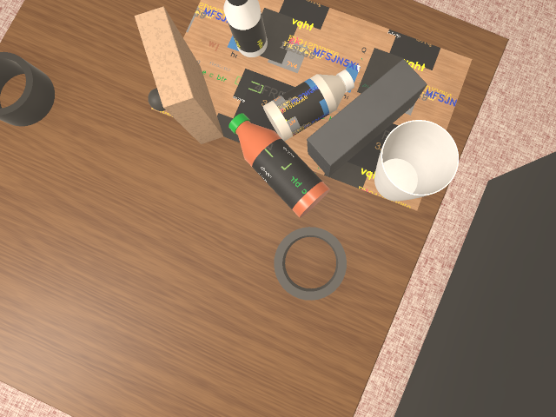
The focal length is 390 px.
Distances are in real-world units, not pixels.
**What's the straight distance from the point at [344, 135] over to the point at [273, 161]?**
10.3 centimetres

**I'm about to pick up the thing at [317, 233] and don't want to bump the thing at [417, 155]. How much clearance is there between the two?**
9.2 centimetres

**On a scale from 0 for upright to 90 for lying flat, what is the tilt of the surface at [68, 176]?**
90°

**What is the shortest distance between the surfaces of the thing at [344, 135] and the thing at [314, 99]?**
1.7 centimetres

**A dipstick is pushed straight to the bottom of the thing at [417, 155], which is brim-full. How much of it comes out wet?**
13.3 centimetres

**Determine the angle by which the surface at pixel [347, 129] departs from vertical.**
90°

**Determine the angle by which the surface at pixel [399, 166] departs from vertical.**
90°

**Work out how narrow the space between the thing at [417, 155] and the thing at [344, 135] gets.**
2.8 centimetres

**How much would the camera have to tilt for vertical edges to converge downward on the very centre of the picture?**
9°

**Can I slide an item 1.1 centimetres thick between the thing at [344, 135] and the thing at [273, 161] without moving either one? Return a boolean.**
true

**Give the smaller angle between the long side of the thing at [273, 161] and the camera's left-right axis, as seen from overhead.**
47°

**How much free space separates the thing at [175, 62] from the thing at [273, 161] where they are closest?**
1.5 centimetres

